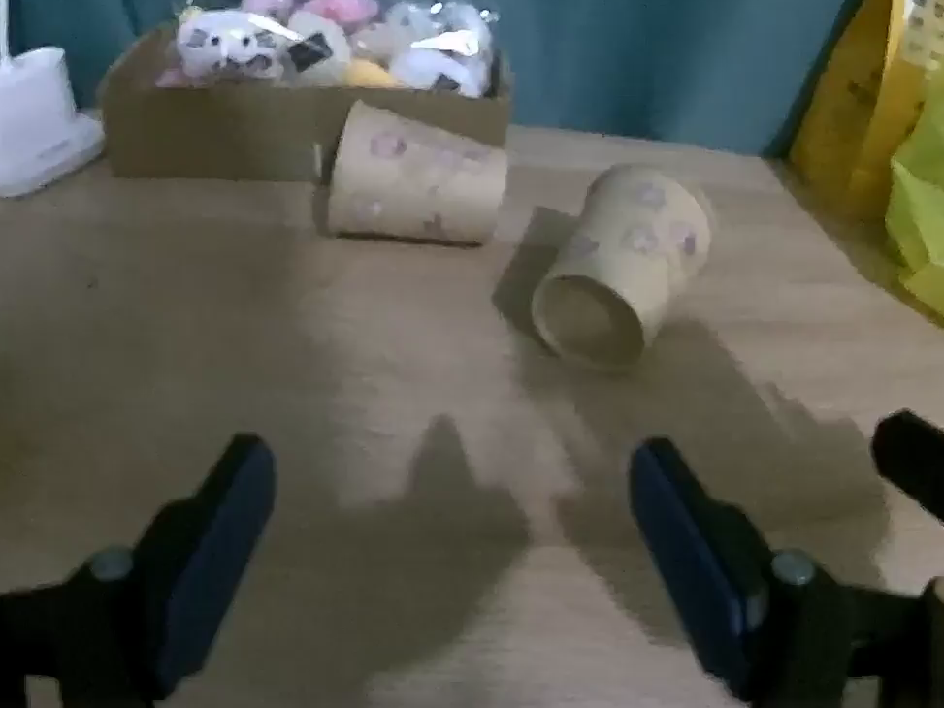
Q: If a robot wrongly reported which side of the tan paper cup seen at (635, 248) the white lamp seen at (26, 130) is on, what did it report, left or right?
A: Right
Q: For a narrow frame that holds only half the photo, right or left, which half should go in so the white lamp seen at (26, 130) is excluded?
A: Right
